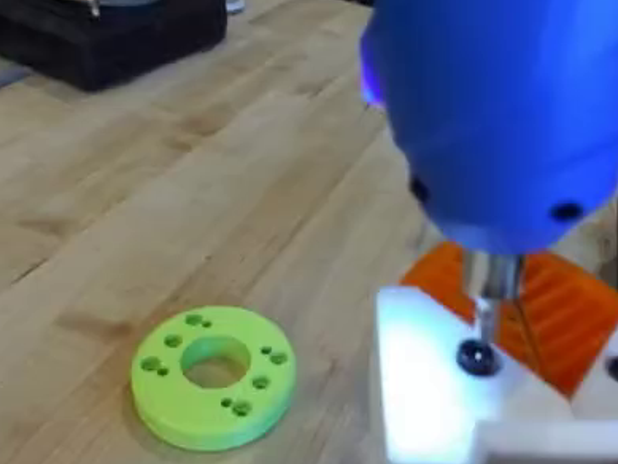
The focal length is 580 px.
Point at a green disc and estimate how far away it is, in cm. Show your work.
Pixel: (207, 418)
Edge pixels: (131, 378), (294, 378)
Apparent size = 294 − 131 = 163 px
Physical size ≈ 8.6 cm
Depth = focal length × physical size ÷ apparent size = 580 × 8.6 ÷ 163 = 30.6 cm
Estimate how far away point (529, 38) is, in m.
0.082
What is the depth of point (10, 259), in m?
0.389
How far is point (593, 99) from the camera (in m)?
0.088
